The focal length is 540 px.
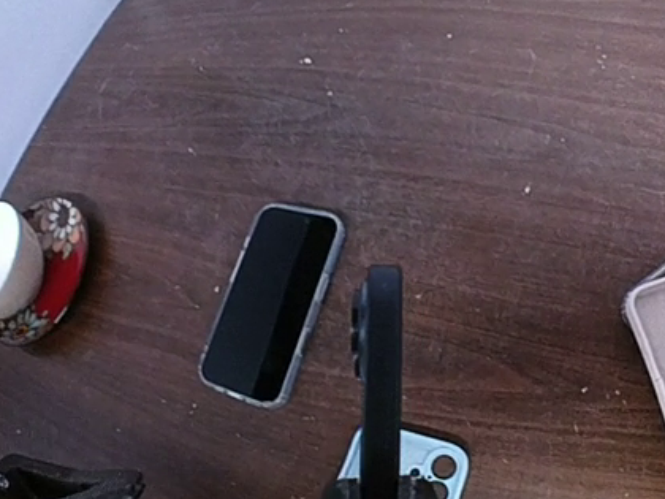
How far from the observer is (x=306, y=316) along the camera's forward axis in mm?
379

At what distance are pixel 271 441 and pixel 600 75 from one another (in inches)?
15.31

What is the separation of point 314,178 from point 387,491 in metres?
0.361

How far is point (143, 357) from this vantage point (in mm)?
420

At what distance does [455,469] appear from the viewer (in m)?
0.313

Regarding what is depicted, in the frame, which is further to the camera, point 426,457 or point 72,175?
point 72,175

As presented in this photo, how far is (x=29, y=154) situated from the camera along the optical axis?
595mm

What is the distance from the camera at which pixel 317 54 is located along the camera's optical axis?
1.643 feet

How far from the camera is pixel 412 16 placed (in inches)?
19.17

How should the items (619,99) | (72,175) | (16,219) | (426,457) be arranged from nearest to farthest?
1. (426,457)
2. (619,99)
3. (16,219)
4. (72,175)

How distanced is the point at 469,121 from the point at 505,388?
21.5 cm

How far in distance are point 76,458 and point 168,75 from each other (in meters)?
0.406

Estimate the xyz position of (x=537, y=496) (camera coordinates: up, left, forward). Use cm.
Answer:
(-15.4, -12.3, 29.1)

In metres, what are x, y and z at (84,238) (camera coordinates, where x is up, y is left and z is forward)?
(0.008, 0.234, 0.472)

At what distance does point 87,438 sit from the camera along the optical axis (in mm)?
405

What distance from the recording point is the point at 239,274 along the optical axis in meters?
0.411

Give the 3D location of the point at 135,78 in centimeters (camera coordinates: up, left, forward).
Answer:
(19.7, 23.5, 58.3)

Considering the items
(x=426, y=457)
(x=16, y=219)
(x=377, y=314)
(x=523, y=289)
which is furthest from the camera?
(x=16, y=219)

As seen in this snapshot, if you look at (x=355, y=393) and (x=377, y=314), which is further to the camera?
(x=355, y=393)

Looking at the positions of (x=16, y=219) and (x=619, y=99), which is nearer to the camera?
(x=619, y=99)

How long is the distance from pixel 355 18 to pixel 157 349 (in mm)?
366

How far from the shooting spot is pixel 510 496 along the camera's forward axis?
29.7cm

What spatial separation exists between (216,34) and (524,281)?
0.435 meters
